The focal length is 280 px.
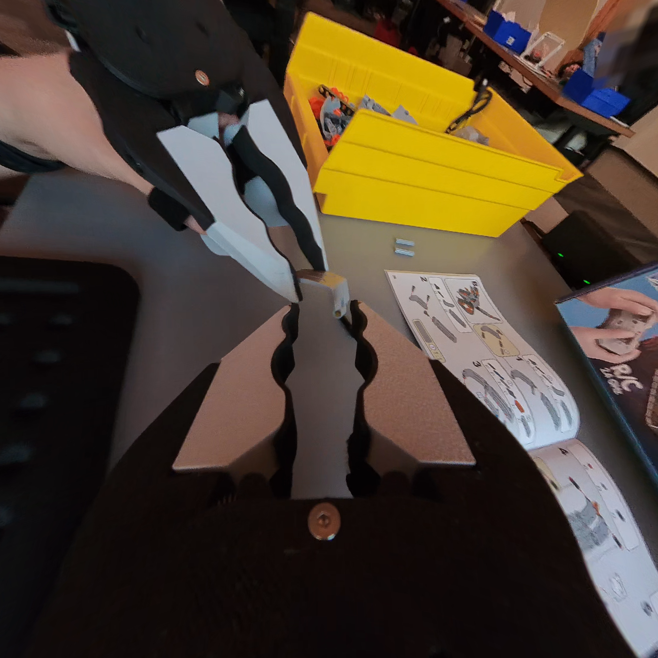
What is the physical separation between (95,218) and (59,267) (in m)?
0.067

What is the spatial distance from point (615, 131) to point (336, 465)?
8.726 ft

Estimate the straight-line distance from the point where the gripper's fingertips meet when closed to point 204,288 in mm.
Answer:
102

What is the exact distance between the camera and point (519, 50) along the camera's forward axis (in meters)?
1.924

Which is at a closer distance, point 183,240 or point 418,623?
point 418,623

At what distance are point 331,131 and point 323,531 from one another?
0.370 meters

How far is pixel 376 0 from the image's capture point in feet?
11.276

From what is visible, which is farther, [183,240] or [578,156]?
[578,156]

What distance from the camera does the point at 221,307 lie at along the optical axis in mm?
197

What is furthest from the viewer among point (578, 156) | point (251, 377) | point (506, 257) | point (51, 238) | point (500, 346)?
point (578, 156)

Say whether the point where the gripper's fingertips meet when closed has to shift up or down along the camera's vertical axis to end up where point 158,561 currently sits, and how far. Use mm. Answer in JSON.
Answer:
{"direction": "down", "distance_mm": 51}

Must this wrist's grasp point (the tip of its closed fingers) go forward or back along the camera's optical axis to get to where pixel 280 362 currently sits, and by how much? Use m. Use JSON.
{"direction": "back", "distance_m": 0.054}

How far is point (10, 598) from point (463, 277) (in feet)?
1.200

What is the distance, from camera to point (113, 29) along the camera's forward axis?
10.6cm

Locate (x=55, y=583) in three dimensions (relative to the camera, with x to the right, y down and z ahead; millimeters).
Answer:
(-99, 92, 100)

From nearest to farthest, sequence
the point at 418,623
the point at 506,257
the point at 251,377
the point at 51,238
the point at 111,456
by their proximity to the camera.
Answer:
1. the point at 418,623
2. the point at 251,377
3. the point at 111,456
4. the point at 51,238
5. the point at 506,257

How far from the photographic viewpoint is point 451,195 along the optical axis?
11.70 inches

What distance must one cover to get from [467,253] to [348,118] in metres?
0.217

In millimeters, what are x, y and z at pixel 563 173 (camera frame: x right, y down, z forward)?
(266, -177, 313)

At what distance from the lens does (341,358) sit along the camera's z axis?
0.679 ft

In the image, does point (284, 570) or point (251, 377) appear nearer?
point (284, 570)

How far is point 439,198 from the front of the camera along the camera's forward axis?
299 millimetres

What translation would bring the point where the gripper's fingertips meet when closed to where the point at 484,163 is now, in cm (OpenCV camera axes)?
(15.0, -14.6, 11.2)

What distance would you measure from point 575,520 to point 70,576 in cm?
27.0

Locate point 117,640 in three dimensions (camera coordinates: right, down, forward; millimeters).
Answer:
(-29, 43, 38)

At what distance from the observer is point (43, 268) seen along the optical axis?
153 millimetres

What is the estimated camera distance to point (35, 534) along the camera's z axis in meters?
0.102
